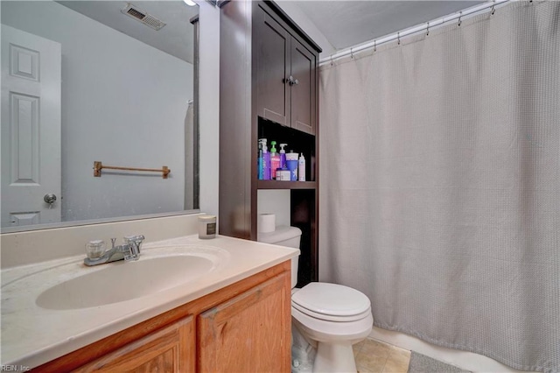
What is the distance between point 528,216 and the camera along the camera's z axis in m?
1.12

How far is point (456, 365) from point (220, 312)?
1478 mm

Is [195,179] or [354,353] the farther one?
[354,353]

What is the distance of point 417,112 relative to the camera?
4.46ft

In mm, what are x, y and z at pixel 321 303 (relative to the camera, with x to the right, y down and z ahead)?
(211, 593, 1175)

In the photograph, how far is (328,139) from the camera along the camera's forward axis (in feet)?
5.37

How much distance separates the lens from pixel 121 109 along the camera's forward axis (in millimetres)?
902

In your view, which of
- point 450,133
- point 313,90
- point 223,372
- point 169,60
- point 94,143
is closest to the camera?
point 223,372

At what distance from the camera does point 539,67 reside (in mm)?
1096

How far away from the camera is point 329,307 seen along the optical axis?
1.13 metres

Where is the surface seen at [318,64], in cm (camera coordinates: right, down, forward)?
(27, -86, 163)

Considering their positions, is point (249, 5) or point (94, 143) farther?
point (249, 5)

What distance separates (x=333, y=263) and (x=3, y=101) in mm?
1713

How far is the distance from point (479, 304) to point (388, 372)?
0.61 metres

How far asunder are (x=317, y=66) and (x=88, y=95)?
1311mm

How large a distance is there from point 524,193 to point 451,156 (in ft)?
1.14

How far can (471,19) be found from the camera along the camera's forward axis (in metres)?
1.22

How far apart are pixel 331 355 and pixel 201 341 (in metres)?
0.90

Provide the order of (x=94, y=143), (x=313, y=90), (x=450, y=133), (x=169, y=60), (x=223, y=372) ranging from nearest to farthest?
(x=223, y=372), (x=94, y=143), (x=169, y=60), (x=450, y=133), (x=313, y=90)

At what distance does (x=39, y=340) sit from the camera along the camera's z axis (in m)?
0.36

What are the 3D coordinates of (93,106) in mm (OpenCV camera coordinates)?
(-673, -288, 833)

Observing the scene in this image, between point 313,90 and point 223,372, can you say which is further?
point 313,90

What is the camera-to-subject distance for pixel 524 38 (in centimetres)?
111
